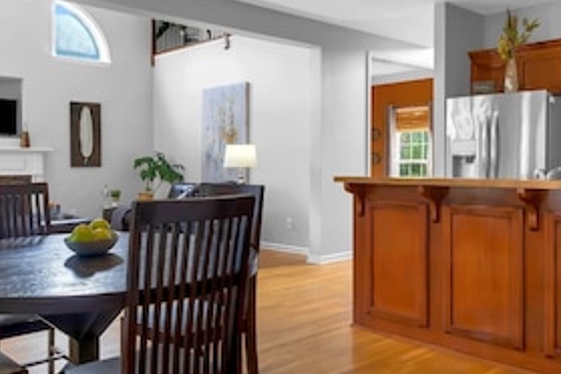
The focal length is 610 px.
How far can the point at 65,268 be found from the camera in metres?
1.93

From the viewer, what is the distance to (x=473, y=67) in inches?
235

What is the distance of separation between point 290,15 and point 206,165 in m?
2.77

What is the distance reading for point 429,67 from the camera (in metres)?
8.72

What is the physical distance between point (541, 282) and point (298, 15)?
150 inches

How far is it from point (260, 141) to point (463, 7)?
110 inches

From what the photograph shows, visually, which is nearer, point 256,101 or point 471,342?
point 471,342

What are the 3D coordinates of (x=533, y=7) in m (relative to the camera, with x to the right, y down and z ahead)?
(2.30, -1.65, 5.76)

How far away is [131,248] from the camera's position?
1.49 m

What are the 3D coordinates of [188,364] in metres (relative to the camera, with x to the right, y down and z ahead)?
(-0.26, 0.49, 1.70)

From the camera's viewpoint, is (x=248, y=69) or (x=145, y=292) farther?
(x=248, y=69)

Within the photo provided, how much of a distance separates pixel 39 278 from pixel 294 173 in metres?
5.48

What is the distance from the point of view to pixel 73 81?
8013 millimetres

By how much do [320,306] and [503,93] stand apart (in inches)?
101

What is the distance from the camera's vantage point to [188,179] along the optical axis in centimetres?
840

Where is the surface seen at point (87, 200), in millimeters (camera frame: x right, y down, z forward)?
(-2642, 177, 8205)

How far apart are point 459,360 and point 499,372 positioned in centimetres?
22

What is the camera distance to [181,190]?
7223mm

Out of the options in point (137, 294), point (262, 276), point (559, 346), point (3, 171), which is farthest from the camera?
point (3, 171)

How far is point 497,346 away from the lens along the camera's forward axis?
330cm

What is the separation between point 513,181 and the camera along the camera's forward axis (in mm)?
3134

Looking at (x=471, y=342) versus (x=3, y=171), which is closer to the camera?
(x=471, y=342)

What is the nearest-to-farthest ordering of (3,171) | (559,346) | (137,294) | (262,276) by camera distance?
(137,294) → (559,346) → (262,276) → (3,171)
